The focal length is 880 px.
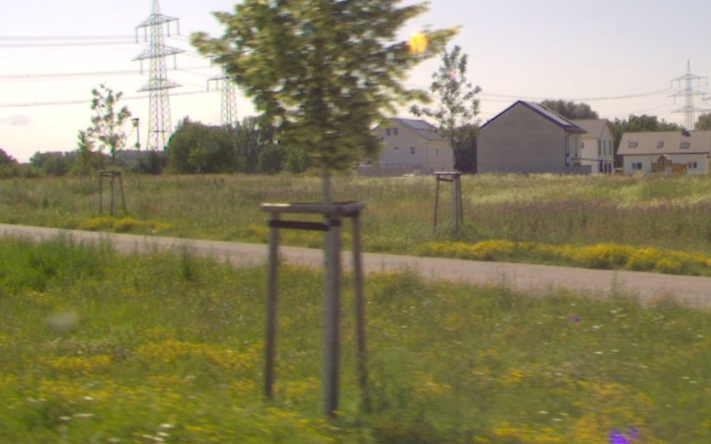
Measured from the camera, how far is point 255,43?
5.98 meters

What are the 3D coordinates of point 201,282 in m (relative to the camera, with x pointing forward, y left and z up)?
(14.84, 2.39, -0.93)

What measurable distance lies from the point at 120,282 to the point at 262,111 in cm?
1130

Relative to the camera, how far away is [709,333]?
870 cm

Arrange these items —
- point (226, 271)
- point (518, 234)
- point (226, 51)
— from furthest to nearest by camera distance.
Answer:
point (518, 234) → point (226, 271) → point (226, 51)

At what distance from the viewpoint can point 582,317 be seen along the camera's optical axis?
11.6 meters

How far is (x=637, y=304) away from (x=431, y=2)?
24.0ft

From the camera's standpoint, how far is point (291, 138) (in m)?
6.81

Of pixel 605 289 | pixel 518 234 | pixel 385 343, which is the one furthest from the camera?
pixel 518 234

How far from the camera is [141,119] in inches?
1327

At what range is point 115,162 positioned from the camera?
109 feet

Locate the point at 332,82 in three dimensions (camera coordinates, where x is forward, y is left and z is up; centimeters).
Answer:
(654, 16, 99)

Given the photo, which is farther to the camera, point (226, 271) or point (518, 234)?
point (518, 234)

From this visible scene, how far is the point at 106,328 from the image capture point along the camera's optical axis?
13.0m

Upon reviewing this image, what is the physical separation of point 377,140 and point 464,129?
16.8 metres

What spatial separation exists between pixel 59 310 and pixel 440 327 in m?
6.36

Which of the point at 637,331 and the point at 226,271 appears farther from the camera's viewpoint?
the point at 226,271

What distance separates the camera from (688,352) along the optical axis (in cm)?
916

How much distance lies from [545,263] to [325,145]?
1262 centimetres

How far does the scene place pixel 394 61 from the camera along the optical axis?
631cm

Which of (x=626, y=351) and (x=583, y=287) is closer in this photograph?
(x=626, y=351)

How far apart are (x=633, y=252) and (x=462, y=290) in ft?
18.2

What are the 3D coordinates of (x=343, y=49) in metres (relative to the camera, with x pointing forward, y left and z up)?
(6.50, 0.08, 1.21)
